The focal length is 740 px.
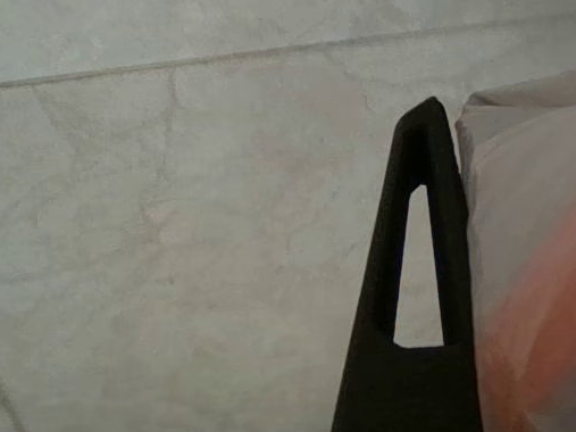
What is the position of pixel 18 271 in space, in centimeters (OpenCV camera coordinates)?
(-11.7, 2.3, 35.1)

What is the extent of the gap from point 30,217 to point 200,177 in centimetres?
7.3

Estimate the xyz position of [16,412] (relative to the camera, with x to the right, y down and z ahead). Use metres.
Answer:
(-0.135, 0.098, 0.408)

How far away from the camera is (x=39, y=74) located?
0.954ft

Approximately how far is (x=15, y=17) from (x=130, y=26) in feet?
0.13

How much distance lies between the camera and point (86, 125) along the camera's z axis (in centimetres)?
30.6

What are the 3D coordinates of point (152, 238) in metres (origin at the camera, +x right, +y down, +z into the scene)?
(-0.059, 0.009, 0.344)

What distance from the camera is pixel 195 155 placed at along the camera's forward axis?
317 millimetres

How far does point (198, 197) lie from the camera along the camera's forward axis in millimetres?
331

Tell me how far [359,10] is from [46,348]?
0.23 metres

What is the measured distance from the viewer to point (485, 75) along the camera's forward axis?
0.989 ft

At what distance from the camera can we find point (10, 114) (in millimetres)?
302

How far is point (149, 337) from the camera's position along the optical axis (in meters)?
0.38

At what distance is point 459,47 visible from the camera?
0.957ft

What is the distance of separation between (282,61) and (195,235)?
9.5 cm

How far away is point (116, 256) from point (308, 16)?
143mm

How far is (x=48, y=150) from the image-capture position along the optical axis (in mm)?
312

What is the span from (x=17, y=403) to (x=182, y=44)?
21.9cm
